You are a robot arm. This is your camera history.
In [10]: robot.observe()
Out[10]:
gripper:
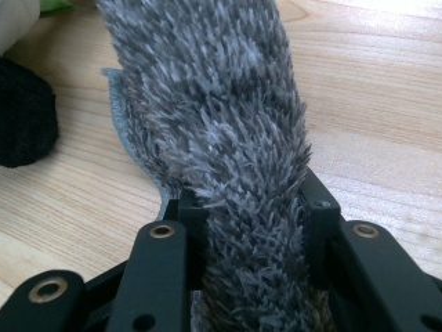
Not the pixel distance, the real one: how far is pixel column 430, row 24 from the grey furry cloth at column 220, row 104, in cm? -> 12.6 centimeters
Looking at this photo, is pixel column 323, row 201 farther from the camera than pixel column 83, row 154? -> nope
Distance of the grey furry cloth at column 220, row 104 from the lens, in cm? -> 8.0 centimeters
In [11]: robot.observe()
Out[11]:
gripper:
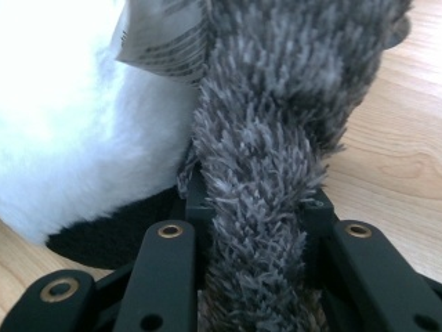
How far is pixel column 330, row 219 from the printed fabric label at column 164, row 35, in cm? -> 6.2 centimeters
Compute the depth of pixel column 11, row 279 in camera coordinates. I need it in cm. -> 17.7 centimeters
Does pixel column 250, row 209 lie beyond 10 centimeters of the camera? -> nope
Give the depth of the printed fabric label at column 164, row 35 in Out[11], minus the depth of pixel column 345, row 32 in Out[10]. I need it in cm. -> -7.4 centimeters
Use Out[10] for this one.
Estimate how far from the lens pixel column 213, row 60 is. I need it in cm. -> 7.9 centimeters
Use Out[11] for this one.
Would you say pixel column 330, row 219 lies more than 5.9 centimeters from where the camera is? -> yep
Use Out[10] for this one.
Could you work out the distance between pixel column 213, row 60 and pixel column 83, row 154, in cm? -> 10.4 centimeters
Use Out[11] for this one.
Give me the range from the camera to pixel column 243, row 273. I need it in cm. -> 7.3 centimeters
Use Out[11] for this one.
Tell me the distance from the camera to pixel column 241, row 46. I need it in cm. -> 7.3 centimeters
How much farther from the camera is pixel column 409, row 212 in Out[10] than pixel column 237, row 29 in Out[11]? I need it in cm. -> 4.4 centimeters
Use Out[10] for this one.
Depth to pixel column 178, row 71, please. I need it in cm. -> 8.1 centimeters
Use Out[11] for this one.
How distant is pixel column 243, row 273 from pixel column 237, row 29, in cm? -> 5.9 centimeters
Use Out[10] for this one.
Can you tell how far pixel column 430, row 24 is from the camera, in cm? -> 14.0 centimeters
